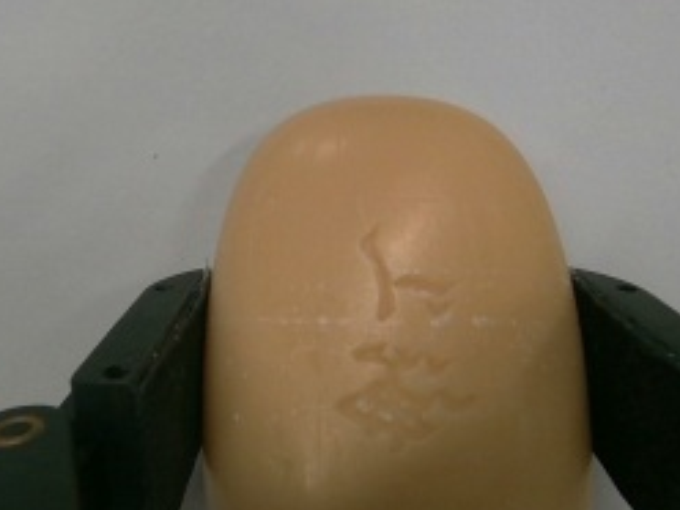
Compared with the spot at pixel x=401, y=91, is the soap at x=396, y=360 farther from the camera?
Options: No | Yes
No
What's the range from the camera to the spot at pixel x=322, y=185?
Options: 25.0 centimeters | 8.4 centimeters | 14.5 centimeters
8.4 centimeters
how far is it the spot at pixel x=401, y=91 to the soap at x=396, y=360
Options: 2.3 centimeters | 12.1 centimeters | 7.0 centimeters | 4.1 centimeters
7.0 centimeters
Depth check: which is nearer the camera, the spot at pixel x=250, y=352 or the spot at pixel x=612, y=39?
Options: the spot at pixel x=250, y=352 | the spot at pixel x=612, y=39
the spot at pixel x=250, y=352
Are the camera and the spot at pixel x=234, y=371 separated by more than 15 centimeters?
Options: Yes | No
No
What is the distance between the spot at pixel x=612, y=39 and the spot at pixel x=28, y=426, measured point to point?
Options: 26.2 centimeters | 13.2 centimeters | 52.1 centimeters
13.2 centimeters
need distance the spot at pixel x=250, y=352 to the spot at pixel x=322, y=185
2.5 centimeters
